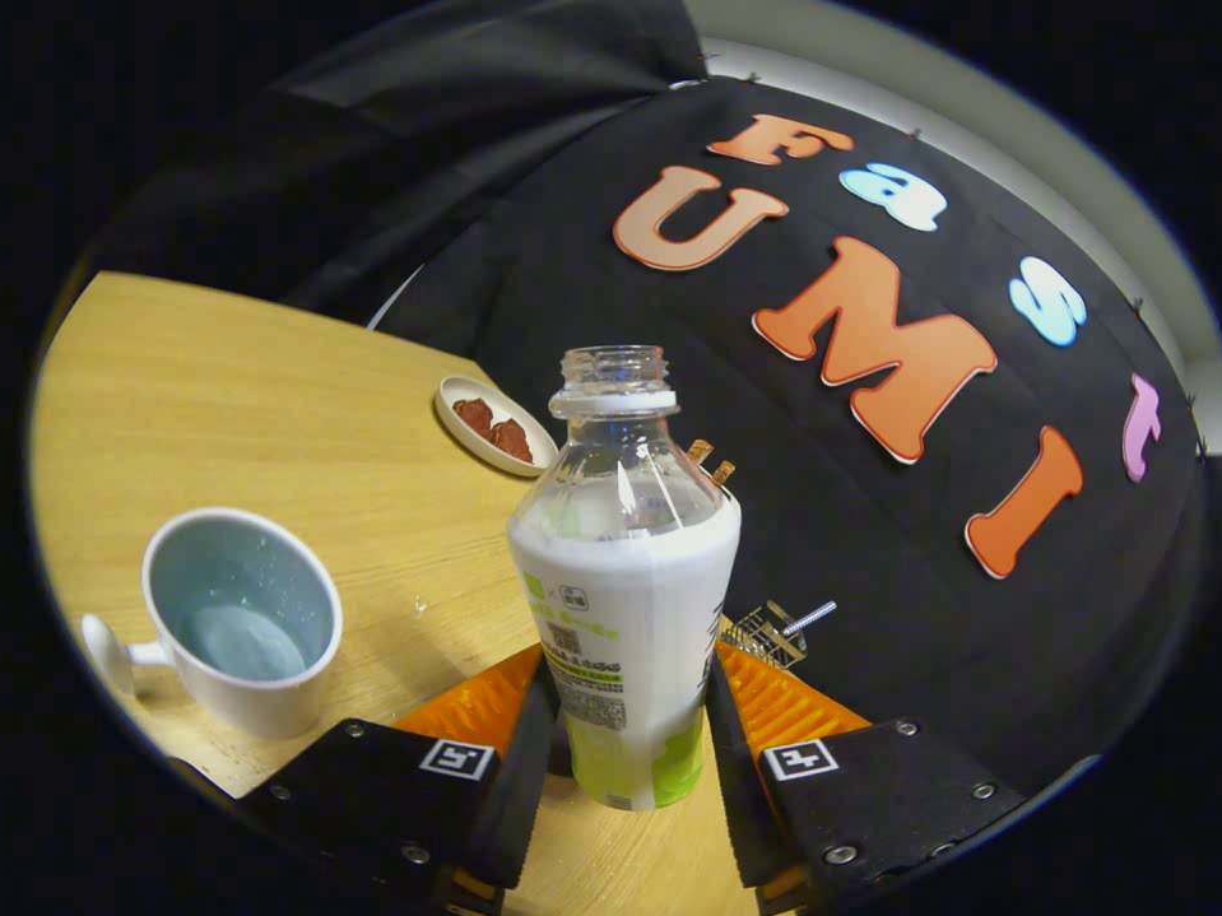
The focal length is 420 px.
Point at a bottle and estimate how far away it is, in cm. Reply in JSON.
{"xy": [621, 530], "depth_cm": 8.5}
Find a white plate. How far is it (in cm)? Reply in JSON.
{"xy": [456, 386], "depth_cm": 51.4}
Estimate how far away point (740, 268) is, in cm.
60.6
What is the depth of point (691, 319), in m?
0.633
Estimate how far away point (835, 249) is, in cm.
55.1
